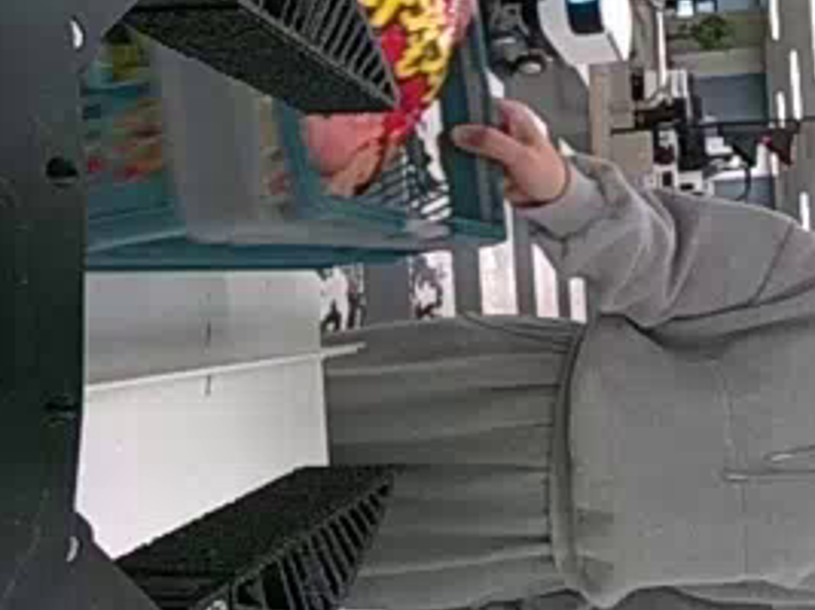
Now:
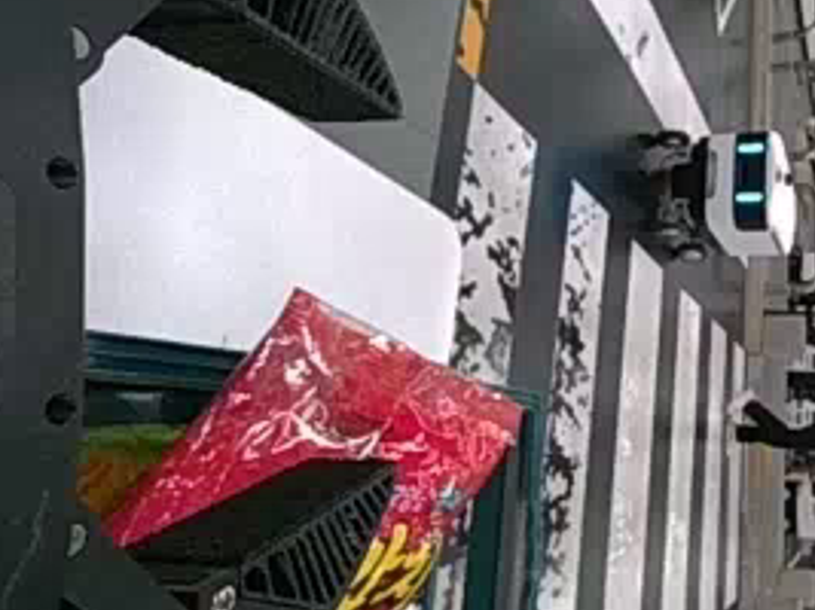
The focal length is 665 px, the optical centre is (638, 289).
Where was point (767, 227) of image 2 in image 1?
[603, 29]
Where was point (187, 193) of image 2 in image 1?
out of view
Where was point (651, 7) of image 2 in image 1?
out of view
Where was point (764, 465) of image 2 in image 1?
hidden
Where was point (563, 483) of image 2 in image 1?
[432, 291]
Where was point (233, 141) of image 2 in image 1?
out of view
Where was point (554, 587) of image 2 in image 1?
hidden
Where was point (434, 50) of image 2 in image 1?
out of view
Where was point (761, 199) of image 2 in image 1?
out of view
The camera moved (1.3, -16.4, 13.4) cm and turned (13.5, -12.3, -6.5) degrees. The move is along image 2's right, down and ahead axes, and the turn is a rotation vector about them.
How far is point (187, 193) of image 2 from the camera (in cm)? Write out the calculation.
Match in image 1: out of view, so can't triangulate
Estimated depth ~ 37.5 cm
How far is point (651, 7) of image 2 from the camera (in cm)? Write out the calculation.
Match in image 1: out of view, so can't triangulate
Estimated depth ~ 366.2 cm
